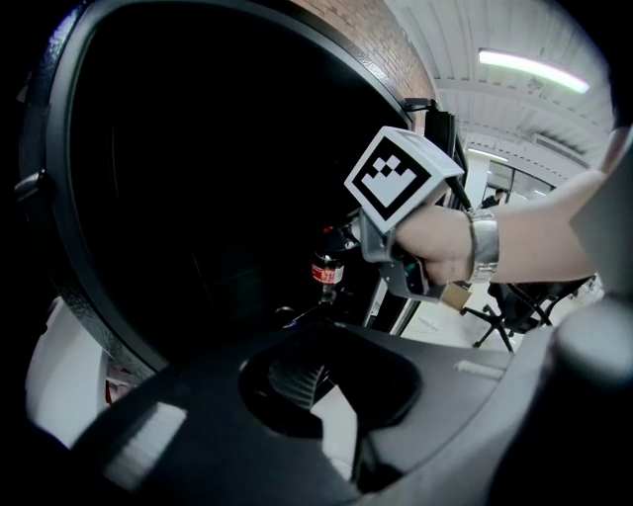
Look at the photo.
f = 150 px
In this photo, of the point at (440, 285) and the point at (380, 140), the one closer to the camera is the point at (380, 140).
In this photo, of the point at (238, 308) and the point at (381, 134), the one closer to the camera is the point at (381, 134).
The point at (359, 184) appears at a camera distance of 13 centimetres.
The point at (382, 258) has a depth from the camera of 14 centimetres.
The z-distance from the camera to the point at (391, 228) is 12 centimetres.
